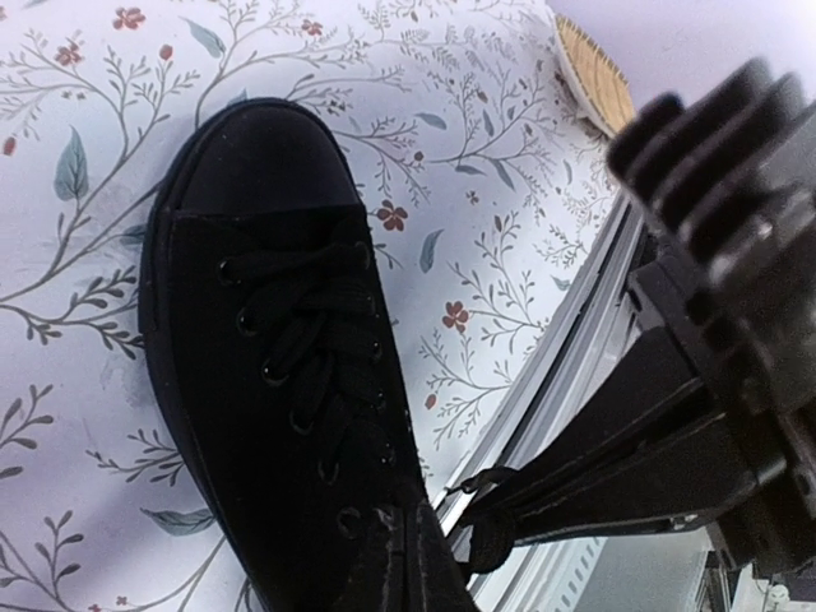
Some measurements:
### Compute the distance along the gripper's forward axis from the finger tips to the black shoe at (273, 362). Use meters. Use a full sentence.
The black shoe at (273, 362) lies ahead of the gripper tips, along the gripper axis, by 0.039 m.

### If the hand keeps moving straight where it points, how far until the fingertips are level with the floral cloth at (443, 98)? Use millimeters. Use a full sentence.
The gripper's remaining advance to be level with the floral cloth at (443, 98) is 240 mm.

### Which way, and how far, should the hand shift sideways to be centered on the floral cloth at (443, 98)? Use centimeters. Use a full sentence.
The TCP must translate sideways to align with the floral cloth at (443, 98), by 2.5 cm to the right.

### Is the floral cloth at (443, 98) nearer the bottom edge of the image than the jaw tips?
No.

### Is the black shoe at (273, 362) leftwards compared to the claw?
Yes.

